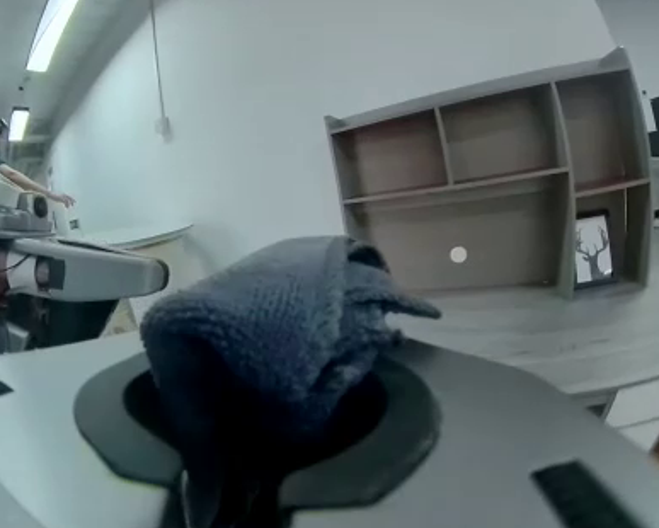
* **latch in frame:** false
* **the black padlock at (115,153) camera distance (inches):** no black padlock in view
* **depth reading for the spot at pixel (188,244) (inches):** 53
* **depth reading for the spot at pixel (261,63) (inches):** 33
